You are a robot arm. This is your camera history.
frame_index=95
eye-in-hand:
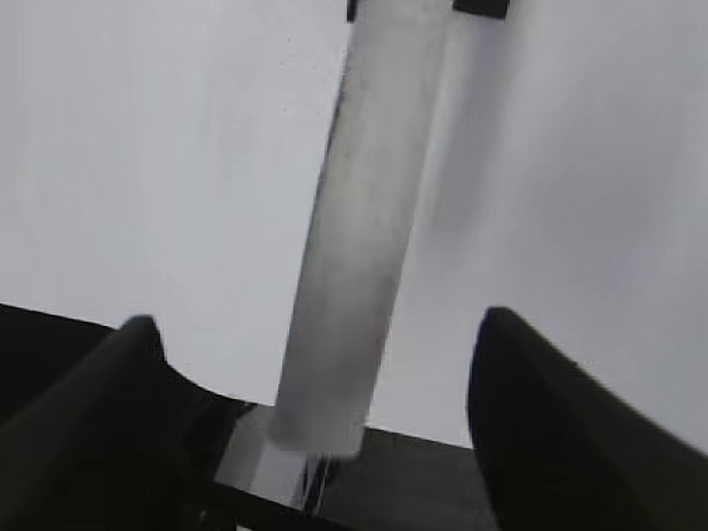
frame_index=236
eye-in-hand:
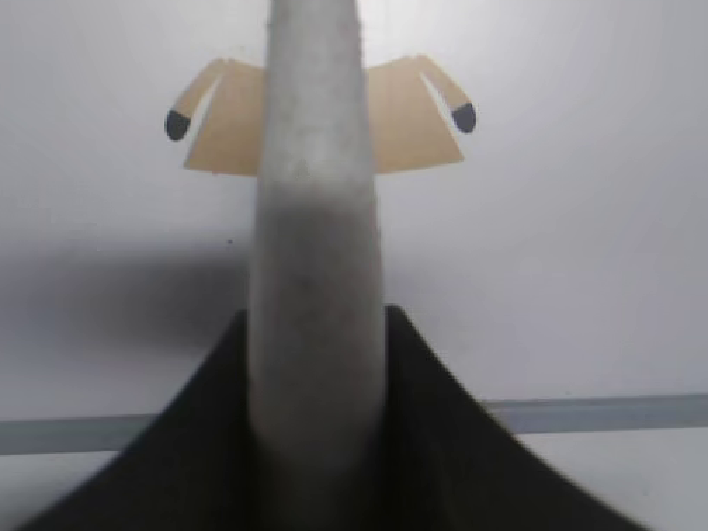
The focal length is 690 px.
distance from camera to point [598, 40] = 145 millimetres.
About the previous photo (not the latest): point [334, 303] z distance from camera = 127 millimetres.
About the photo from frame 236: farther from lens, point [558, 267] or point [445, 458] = Point [558, 267].
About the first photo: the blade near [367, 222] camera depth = 123 millimetres.
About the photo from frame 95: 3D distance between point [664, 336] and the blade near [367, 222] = 212 millimetres.
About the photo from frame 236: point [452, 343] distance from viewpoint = 158 millimetres.
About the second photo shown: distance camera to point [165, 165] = 149 millimetres.
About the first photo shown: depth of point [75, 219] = 283 millimetres.
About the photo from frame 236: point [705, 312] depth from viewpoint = 157 millimetres.
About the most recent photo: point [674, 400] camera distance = 161 millimetres.
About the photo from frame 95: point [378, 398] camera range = 313 millimetres.
